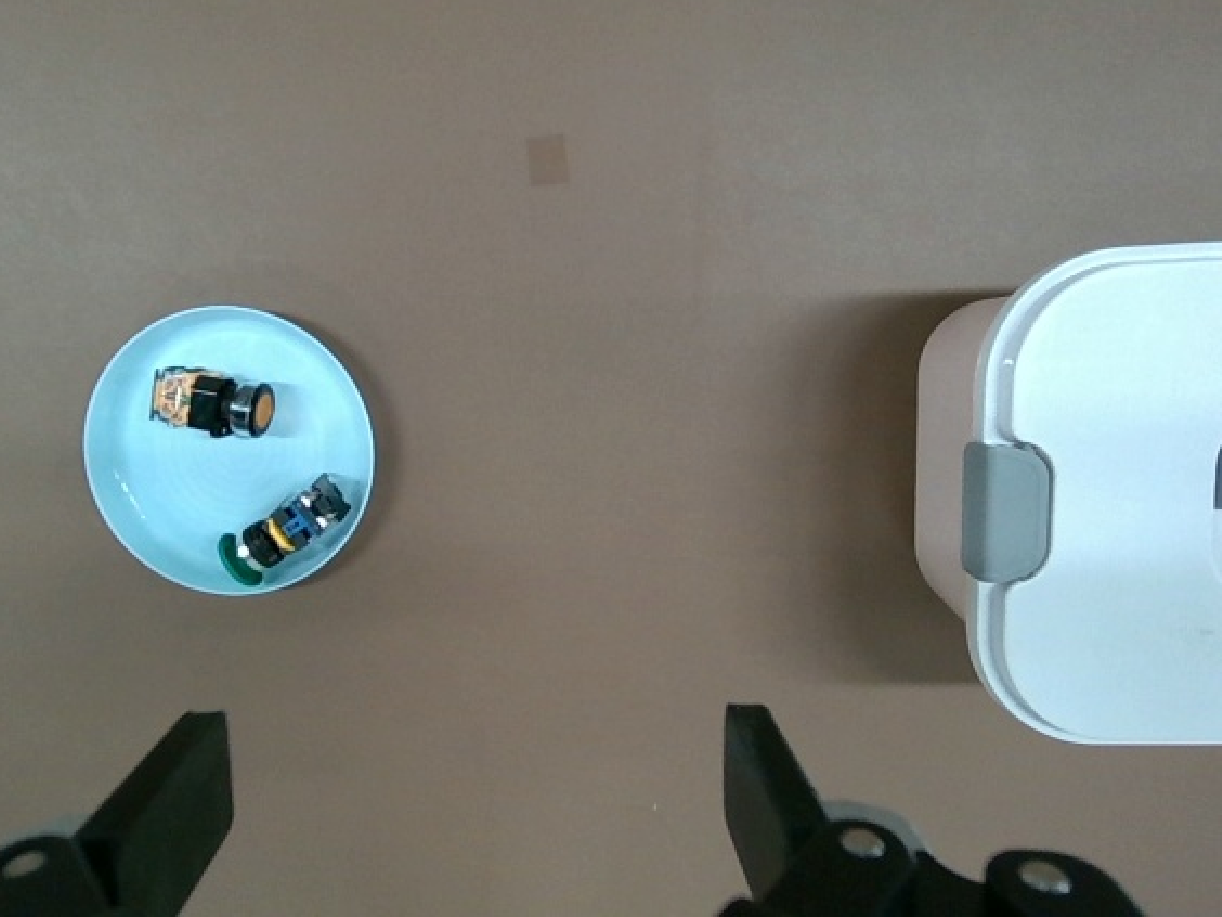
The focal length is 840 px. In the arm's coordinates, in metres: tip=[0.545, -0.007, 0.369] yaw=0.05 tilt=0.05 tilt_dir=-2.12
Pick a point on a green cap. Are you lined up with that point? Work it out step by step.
Green cap: pixel (284, 534)
Spot straight below the gripper: (537, 425)
Gap right in the picture: about -0.154 m
Gap up in the picture: about -0.059 m
Picture right, in the arm's axes = (cos(yaw), sin(yaw)) = (cos(0.05), sin(0.05)) = (0.999, 0.050)
Picture up, in the arm's axes = (-sin(yaw), cos(yaw)) = (-0.050, 0.999)
Move = gap right * picture right + gap up * picture up = -0.154 * (0.999, 0.050) + (-0.059) * (-0.050, 0.999) = (-0.151, -0.067) m
New position = tip + move = (0.545, -0.007) + (-0.151, -0.067) = (0.394, -0.074) m
Distance to move = sqrt((-0.151)^2 + (-0.067)^2) = 0.165 m
Lined up (within 0.02 m)? 0.165 >= 0.02, so no
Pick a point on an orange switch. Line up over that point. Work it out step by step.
Orange switch: pixel (222, 406)
Spot straight below the gripper: (537, 425)
Gap right in the picture: about -0.191 m
Gap up in the picture: about 0.019 m
Picture right, in the arm's axes = (cos(yaw), sin(yaw)) = (cos(0.05), sin(0.05)) = (0.999, 0.050)
Picture up, in the arm's axes = (-sin(yaw), cos(yaw)) = (-0.050, 0.999)
Move = gap right * picture right + gap up * picture up = -0.191 * (0.999, 0.050) + 0.019 * (-0.050, 0.999) = (-0.192, 0.009) m
New position = tip + move = (0.545, -0.007) + (-0.192, 0.009) = (0.353, 0.002) m
Distance to move = sqrt((-0.192)^2 + 0.009^2) = 0.192 m
Lined up before the move (within 0.02 m)? 0.192 >= 0.02, so no
